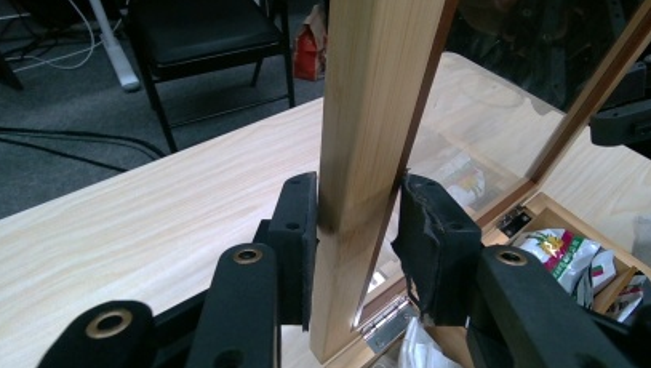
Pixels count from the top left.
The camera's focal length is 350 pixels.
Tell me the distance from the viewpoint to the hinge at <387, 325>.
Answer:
20.4 cm
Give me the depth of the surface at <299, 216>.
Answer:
8.1 cm
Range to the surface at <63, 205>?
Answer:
33.1 cm
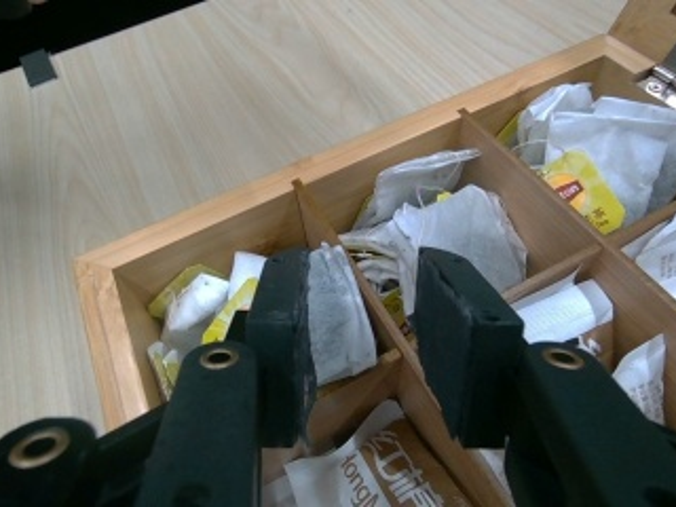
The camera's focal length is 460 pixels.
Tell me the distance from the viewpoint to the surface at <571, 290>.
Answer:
14.3 cm
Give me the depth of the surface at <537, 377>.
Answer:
6.4 cm
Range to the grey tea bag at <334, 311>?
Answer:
12.3 cm
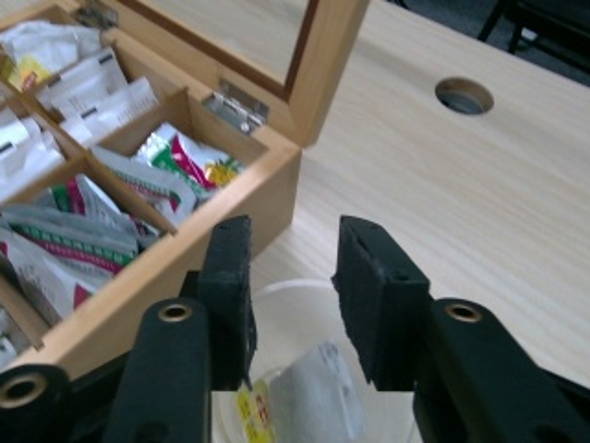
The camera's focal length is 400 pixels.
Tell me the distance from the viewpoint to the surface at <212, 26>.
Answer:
39.0 cm
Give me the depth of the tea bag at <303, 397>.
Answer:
17.4 cm
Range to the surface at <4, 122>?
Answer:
21.8 cm
